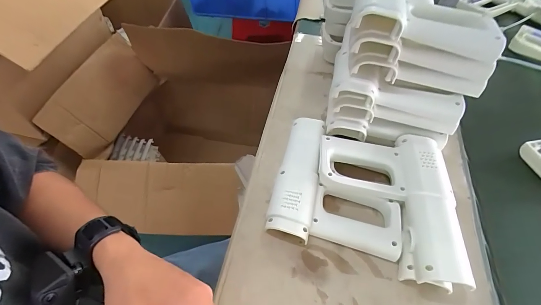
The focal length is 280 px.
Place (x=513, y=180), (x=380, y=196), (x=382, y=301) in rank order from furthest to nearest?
(x=513, y=180)
(x=380, y=196)
(x=382, y=301)

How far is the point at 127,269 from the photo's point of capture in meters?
0.238

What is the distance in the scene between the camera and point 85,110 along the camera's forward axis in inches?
35.03

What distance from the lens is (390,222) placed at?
0.386 m

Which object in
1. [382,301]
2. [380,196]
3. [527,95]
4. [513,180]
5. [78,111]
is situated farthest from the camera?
[78,111]

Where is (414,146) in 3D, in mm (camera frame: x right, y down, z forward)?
(210, -9, 409)

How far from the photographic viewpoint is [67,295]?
24.2 cm

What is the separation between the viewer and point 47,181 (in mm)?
333

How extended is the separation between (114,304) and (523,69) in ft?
2.735

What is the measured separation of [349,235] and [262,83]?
3.164ft

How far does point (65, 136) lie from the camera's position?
2.768 ft

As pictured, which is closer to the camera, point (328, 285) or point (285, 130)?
point (328, 285)

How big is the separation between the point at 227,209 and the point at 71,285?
56.6 centimetres

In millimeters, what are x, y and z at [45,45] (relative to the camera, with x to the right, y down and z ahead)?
(-498, -236, 622)

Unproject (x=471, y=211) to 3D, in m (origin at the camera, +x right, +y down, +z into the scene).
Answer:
(0.295, 0.086, 0.412)

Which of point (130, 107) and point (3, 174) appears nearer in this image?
point (3, 174)

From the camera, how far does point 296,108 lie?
1.803 ft

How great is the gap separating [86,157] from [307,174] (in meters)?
0.823

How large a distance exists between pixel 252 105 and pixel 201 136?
32.6 cm

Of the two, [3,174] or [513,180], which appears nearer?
[3,174]

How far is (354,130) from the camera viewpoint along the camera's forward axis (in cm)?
43.6

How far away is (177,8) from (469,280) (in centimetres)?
153.9

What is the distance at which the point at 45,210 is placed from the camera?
307 mm
